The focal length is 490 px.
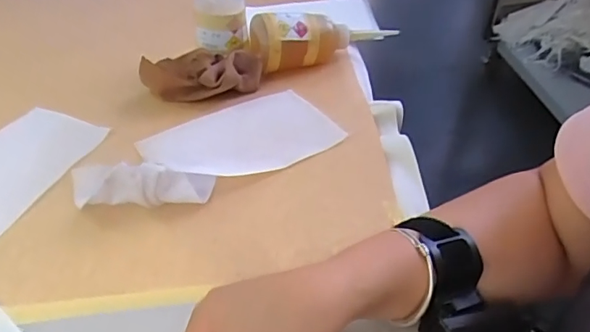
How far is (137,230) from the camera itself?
406 mm

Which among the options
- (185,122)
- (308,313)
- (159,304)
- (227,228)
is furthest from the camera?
(185,122)

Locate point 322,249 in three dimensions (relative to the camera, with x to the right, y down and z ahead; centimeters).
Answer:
(2.3, 6.8, 40.4)

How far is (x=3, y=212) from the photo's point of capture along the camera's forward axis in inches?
17.53

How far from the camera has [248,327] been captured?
26.9 cm

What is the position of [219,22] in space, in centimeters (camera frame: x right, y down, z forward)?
(-8.2, -15.5, 53.7)

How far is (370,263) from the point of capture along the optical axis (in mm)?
299

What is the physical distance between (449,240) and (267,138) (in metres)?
0.22

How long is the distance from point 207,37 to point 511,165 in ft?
5.42

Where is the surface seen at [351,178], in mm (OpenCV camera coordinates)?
(51, 12, 452)

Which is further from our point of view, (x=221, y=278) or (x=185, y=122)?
(x=185, y=122)

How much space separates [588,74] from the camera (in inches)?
63.40

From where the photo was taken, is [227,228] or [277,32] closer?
[227,228]

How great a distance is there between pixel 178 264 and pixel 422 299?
0.19m

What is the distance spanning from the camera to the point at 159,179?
15.83 inches

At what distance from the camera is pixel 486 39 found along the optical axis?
6.576 ft

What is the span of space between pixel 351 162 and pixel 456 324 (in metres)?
0.20

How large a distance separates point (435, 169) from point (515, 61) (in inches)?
19.23

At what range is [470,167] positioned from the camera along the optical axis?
1868 mm

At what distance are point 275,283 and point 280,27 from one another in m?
0.34

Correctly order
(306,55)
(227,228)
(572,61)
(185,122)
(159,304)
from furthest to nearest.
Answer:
(572,61)
(306,55)
(185,122)
(227,228)
(159,304)

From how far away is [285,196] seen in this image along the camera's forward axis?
432 millimetres

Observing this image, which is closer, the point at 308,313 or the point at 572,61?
the point at 308,313
